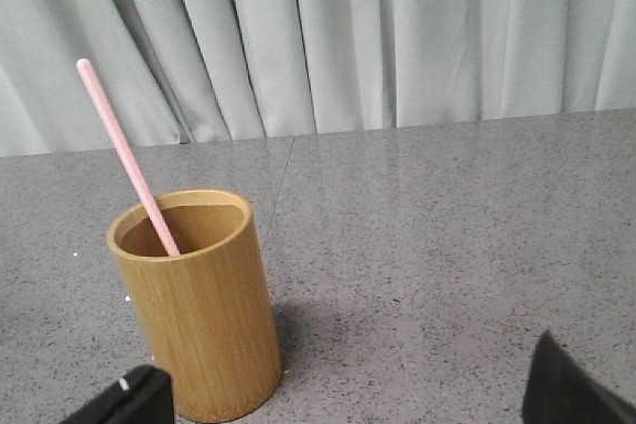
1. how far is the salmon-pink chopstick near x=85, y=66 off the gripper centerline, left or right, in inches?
5.8 inches to the left
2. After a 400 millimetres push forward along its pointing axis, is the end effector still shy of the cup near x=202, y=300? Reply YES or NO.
NO
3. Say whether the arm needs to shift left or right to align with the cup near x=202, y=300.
left
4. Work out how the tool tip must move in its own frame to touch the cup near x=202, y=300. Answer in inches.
3.0 inches to the left, 2.3 inches down and 6.8 inches forward
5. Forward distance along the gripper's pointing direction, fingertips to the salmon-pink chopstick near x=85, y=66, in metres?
0.231 metres
